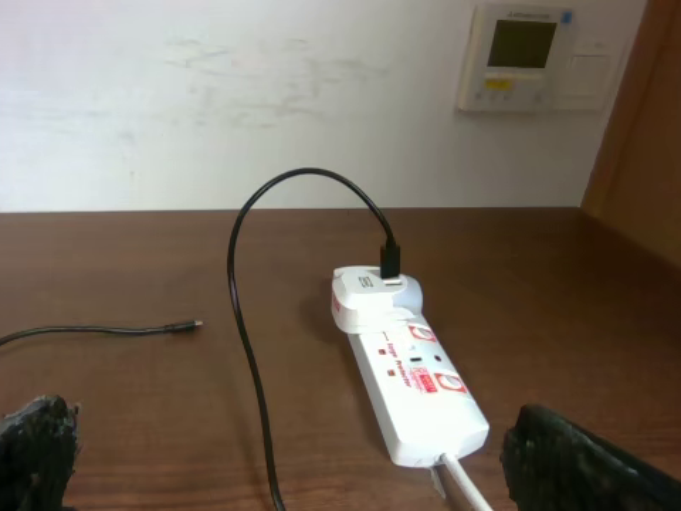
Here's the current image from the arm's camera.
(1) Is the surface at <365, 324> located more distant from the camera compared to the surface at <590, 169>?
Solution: no
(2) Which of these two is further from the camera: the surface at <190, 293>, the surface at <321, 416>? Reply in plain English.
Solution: Of the surface at <190, 293> and the surface at <321, 416>, the more remote from the camera is the surface at <190, 293>.
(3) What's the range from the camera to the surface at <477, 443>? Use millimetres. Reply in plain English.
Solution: In this image, the depth of the surface at <477, 443> is roughly 298 millimeters.
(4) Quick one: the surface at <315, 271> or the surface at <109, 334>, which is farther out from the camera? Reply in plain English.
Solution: In terms of distance to the camera, between the surface at <109, 334> and the surface at <315, 271> the larger belongs to the surface at <315, 271>.
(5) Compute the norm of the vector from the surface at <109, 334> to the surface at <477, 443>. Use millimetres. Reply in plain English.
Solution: Going straight from the surface at <109, 334> to the surface at <477, 443> covers 292 millimeters.
